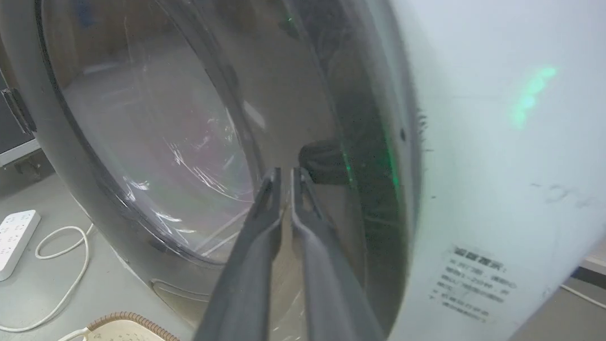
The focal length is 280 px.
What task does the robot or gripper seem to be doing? It seems to be handling laundry at a front-loading washing machine.
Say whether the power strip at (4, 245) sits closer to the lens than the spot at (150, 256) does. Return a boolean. false
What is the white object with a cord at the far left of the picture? A power strip
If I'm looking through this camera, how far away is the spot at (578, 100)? 3.5 inches
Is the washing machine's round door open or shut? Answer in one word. Shut
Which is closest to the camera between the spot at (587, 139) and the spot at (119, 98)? the spot at (587, 139)
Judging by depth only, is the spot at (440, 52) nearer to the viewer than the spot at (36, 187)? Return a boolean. true
